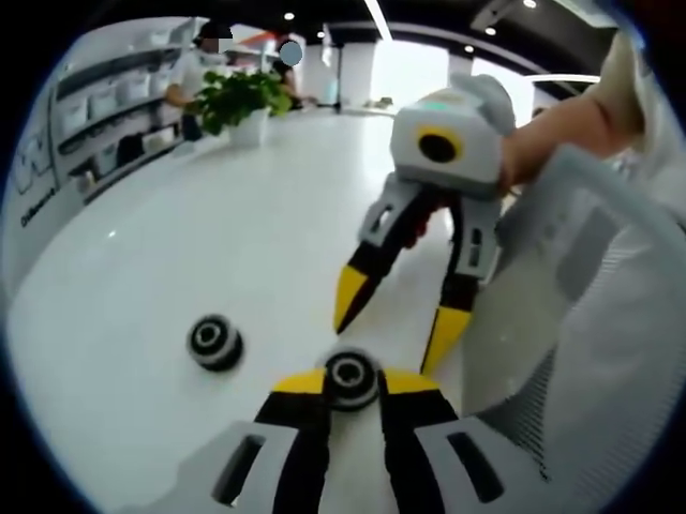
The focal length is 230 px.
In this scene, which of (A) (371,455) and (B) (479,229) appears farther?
(B) (479,229)

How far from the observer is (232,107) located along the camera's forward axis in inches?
19.94

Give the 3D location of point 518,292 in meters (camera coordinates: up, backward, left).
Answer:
(-0.029, -0.175, -0.162)

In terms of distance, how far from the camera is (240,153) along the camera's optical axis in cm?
56.4

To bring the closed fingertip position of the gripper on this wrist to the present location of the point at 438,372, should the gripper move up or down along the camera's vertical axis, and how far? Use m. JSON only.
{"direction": "down", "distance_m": 0.021}

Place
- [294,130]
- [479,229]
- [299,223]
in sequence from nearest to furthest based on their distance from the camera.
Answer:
[479,229]
[299,223]
[294,130]

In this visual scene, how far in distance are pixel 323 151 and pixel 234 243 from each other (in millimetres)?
425

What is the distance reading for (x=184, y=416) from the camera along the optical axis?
0.10 m

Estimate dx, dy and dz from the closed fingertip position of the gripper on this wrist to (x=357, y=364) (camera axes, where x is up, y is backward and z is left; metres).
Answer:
(-0.003, -0.013, -0.001)

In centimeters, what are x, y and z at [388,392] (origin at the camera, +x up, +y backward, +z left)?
(-5.4, -8.4, -1.6)

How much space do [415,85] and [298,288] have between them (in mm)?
5253

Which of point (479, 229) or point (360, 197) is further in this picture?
point (360, 197)

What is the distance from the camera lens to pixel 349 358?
0.13 meters

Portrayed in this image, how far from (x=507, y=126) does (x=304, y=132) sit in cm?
89.3

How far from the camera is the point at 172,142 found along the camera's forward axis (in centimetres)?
150.0

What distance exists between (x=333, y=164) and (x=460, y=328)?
44.5 cm

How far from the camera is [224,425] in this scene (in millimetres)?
103

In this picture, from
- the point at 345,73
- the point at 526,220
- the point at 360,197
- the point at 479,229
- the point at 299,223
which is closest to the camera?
the point at 479,229

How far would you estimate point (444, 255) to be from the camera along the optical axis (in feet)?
0.81

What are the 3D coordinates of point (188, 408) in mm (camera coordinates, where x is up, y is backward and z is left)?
(-102, -105, 114)

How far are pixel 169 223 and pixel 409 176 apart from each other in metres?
0.35

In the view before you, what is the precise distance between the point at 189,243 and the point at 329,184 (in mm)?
246

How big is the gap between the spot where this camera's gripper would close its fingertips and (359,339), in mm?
49

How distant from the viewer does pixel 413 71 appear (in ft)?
11.10

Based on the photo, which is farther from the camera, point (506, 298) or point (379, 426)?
point (506, 298)

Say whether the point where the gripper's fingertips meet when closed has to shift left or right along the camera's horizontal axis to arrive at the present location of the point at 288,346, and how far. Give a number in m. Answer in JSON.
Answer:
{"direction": "left", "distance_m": 0.048}

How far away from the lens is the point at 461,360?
151mm
